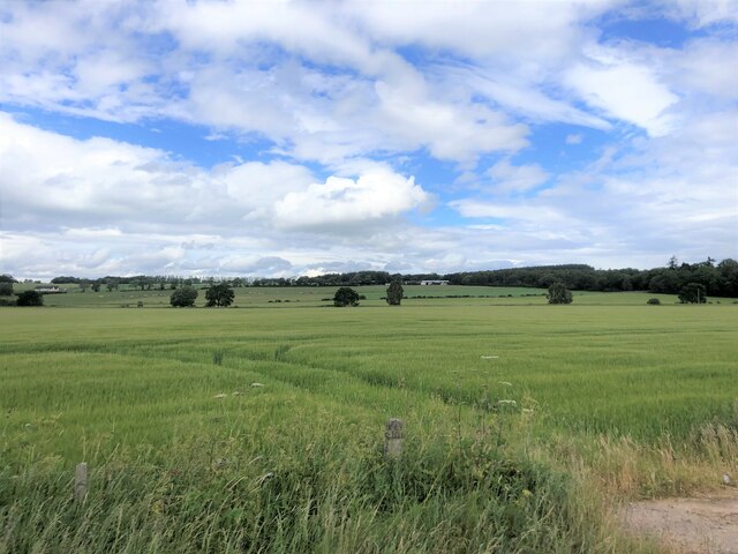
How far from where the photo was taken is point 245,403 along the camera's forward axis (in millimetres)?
11961

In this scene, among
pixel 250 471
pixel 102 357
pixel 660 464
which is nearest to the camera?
pixel 250 471

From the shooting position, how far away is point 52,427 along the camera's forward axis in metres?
9.59

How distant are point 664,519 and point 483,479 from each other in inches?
94.4

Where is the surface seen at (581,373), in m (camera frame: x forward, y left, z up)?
(17.80, -7.36, -3.33)

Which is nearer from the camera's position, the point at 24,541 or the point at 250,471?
the point at 24,541

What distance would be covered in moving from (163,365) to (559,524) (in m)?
17.9

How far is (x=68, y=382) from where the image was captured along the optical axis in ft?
51.0

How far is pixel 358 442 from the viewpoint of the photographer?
6441 millimetres

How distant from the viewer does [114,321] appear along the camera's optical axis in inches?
2381

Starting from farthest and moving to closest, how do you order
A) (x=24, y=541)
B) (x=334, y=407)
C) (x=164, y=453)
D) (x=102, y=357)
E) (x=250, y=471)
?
(x=102, y=357) → (x=334, y=407) → (x=164, y=453) → (x=250, y=471) → (x=24, y=541)

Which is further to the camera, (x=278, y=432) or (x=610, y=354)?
(x=610, y=354)

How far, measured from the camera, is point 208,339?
3312 centimetres

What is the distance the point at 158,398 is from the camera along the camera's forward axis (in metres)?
13.2

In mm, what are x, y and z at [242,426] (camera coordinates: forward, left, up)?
(8891, 2182, -2581)

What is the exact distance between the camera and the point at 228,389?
14867mm

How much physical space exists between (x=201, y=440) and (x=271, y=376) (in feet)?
40.1

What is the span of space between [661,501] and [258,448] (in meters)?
5.40

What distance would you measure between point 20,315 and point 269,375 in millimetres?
76361

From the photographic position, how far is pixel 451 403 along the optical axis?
1301cm

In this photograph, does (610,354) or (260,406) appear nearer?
(260,406)

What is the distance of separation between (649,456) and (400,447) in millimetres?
5138

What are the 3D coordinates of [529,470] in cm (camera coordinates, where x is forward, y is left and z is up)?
(608, -190, -228)
